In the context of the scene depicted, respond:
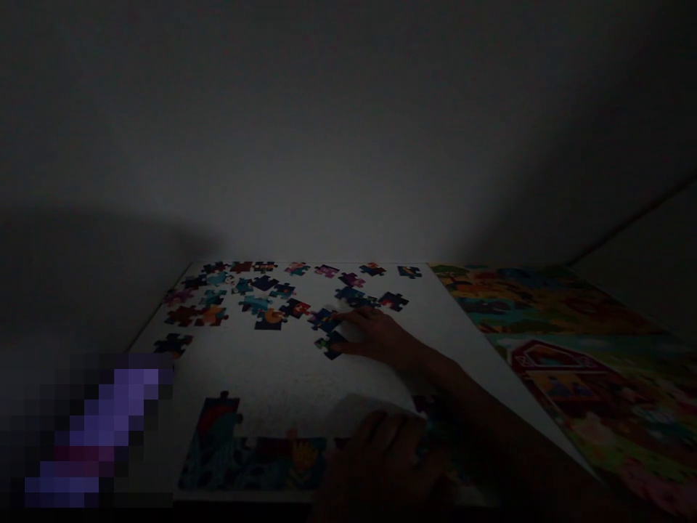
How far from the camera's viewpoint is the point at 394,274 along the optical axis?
554 mm

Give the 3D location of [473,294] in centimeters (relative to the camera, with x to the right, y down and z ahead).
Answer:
(24.6, 8.9, 53.1)

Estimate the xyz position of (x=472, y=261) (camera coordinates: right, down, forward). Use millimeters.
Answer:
(288, 2, 626)

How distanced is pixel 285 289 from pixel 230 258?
0.19 meters

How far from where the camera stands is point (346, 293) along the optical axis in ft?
1.55

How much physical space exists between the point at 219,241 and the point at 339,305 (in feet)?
1.14

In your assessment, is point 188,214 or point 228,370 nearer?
point 228,370

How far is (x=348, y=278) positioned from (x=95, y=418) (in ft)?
1.52

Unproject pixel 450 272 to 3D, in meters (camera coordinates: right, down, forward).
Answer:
(0.225, 0.033, 0.589)

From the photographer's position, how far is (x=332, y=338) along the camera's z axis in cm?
37.2

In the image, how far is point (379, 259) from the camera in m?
0.59

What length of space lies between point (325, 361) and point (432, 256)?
0.42 meters

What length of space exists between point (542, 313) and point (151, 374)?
67.0 cm

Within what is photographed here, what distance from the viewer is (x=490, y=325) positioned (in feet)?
1.52

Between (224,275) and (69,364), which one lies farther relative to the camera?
(224,275)

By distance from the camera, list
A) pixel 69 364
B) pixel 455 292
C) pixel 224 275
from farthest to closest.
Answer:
pixel 455 292 > pixel 224 275 > pixel 69 364

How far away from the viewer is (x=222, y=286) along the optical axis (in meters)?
0.43

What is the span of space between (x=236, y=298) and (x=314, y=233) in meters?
0.27

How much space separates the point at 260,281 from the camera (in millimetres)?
464

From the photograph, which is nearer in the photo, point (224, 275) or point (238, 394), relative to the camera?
point (238, 394)

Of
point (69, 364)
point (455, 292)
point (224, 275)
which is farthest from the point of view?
point (455, 292)

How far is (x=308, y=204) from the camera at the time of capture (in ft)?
1.79

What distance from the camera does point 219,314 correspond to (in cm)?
37.2
